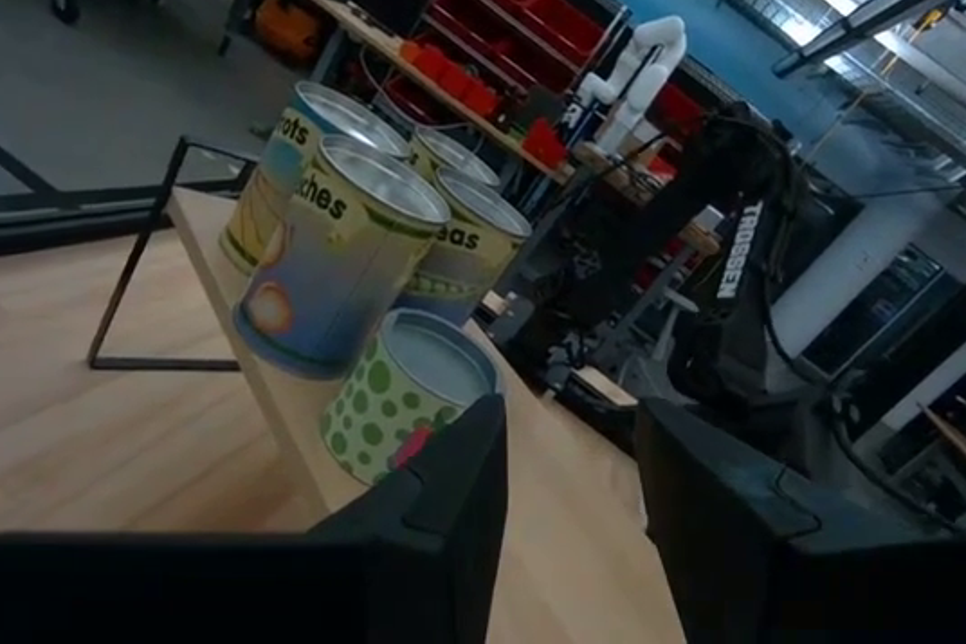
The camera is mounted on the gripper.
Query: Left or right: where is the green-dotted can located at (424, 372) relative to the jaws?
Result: left
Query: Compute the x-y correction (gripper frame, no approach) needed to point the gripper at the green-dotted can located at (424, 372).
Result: left: 5.4 cm, down: 4.8 cm
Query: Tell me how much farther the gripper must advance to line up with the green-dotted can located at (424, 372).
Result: approximately 13.0 cm
